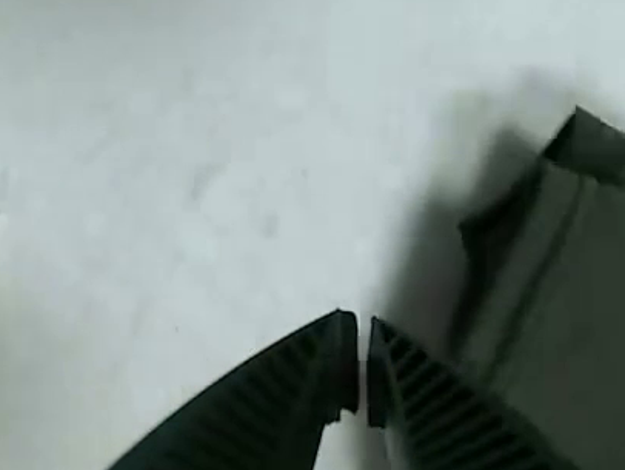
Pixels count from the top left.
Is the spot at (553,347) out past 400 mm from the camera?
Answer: No
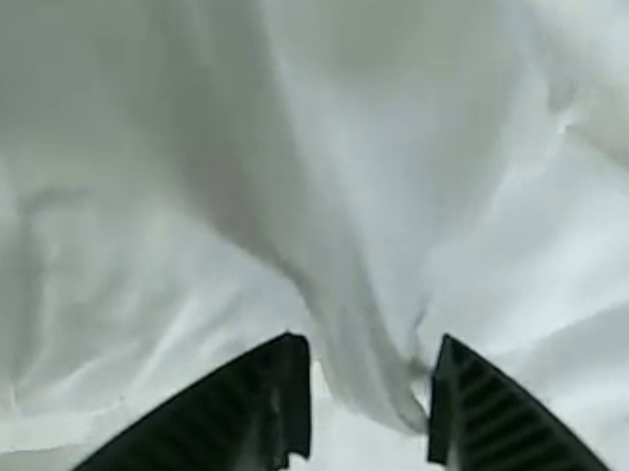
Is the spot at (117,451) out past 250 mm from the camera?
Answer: No
